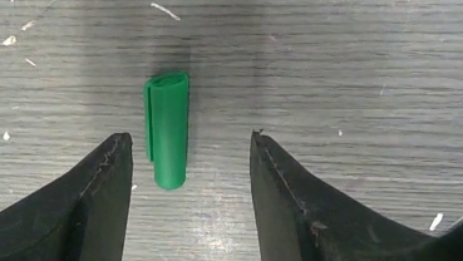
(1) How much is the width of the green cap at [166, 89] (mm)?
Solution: The green cap at [166, 89] is roughly 13mm across.
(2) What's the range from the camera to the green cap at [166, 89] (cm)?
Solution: The camera sees the green cap at [166, 89] at a depth of 15.0cm.
